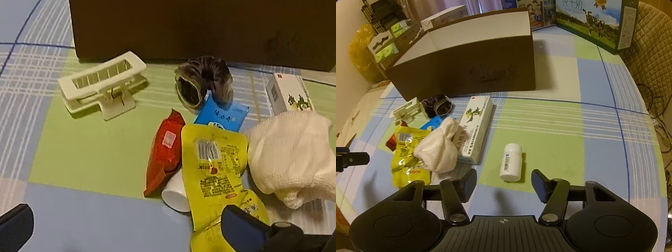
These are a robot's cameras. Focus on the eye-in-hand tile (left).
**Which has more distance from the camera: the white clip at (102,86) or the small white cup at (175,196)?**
white clip

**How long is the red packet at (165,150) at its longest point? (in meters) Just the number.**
0.071

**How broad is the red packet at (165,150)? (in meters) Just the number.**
0.024

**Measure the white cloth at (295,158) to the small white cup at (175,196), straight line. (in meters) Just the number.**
0.100

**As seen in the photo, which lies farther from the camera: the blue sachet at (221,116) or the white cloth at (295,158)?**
blue sachet

